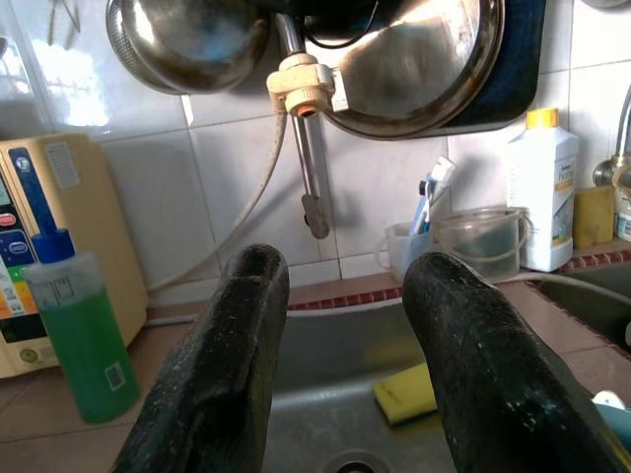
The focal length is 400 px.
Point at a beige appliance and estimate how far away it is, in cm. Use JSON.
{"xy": [55, 179], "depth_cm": 41.9}
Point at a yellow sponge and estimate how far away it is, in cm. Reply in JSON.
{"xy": [404, 394], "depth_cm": 56.8}
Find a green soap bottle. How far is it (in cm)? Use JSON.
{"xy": [66, 285], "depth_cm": 36.6}
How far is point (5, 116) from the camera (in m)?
0.56
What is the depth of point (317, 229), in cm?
55.9
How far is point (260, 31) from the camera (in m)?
0.47
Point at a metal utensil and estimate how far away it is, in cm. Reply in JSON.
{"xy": [202, 46], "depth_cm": 44.4}
